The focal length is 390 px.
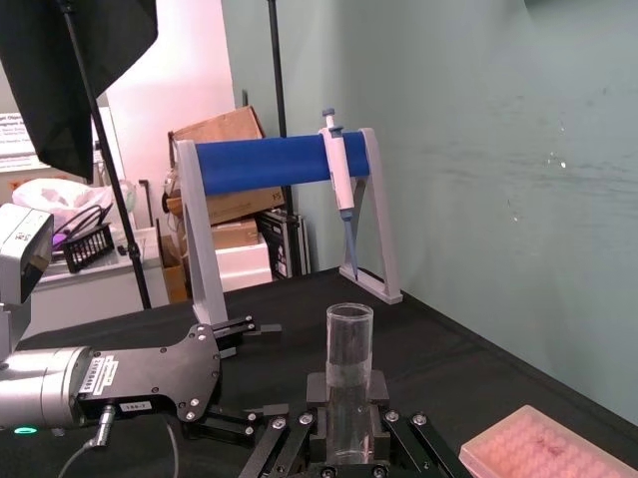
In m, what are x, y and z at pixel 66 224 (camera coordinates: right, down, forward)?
(-0.695, -0.041, 1.080)

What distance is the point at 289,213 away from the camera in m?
1.129

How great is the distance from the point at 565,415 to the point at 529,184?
1.540 feet

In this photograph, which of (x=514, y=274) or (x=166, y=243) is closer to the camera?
(x=514, y=274)

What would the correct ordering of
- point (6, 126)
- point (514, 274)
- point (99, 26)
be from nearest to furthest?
1. point (514, 274)
2. point (99, 26)
3. point (6, 126)

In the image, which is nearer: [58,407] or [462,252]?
[58,407]

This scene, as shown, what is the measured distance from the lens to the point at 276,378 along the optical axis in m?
0.472

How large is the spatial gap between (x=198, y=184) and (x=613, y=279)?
655mm

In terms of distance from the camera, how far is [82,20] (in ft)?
3.150

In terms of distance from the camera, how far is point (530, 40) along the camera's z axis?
678mm

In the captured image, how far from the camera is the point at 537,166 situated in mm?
707

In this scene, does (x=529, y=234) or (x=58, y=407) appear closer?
(x=58, y=407)

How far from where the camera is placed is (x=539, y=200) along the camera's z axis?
71.8cm

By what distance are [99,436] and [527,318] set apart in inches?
30.84

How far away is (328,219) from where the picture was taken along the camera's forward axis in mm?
1564

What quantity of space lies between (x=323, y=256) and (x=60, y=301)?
3.133ft

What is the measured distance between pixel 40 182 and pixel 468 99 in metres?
1.269

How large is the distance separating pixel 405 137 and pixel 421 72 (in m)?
0.164

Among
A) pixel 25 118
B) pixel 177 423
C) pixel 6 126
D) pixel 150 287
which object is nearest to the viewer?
pixel 177 423

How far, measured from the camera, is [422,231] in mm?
1043

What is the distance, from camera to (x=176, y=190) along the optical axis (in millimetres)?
1990

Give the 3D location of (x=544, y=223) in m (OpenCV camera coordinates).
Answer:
(0.415, -0.029, 0.716)

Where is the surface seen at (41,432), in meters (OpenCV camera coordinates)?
(-0.295, 0.206, 0.414)
